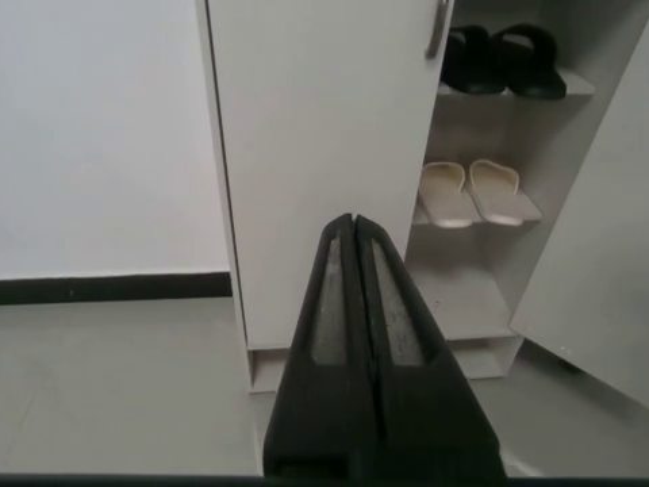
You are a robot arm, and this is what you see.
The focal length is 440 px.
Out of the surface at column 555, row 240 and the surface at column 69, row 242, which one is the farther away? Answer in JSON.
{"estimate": "surface at column 69, row 242"}
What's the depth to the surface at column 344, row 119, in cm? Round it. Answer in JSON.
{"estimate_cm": 53}
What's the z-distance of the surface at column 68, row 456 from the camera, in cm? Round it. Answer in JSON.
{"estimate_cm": 80}
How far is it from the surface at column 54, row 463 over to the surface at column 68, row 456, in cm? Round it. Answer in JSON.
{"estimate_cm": 2}
